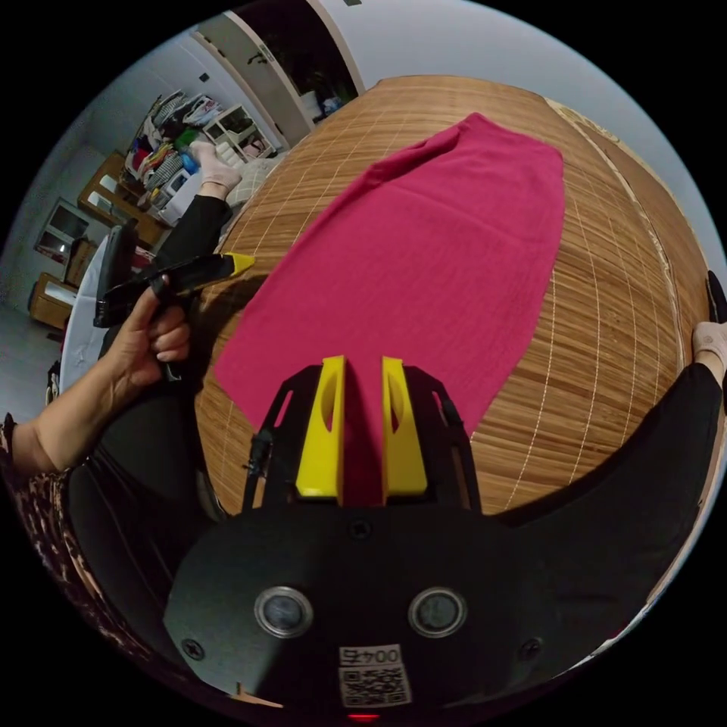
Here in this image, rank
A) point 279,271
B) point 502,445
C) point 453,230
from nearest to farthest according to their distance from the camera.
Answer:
1. point 502,445
2. point 453,230
3. point 279,271

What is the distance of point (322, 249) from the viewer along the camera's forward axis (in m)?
0.269

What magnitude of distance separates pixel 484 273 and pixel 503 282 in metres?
0.026

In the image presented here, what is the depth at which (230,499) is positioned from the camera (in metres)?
0.270

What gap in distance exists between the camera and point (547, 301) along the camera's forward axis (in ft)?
0.602

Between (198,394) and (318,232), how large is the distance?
1.116 feet

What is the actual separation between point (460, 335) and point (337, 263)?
0.588ft

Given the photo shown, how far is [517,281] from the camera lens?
0.640 ft

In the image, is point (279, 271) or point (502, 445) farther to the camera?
point (279, 271)

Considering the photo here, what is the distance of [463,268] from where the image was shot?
215 mm

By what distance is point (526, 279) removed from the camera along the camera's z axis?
19.2 centimetres

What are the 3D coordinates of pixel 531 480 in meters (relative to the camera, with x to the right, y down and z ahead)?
(0.183, 0.119, 0.164)

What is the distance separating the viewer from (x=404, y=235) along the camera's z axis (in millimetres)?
240

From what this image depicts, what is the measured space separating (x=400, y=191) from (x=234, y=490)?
1.756 ft

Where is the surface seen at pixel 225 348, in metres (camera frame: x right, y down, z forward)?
(-0.215, -0.033, 0.293)

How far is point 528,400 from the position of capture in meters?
0.179

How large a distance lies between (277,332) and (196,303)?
10.38 inches

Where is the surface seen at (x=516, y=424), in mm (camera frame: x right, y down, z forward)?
(161, 57, 179)

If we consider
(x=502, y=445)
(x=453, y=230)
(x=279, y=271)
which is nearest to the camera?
(x=502, y=445)

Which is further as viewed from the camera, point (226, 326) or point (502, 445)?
point (226, 326)

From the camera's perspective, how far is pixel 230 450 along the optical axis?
0.274m

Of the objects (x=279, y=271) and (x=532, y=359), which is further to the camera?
(x=279, y=271)

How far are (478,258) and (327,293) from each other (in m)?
0.191
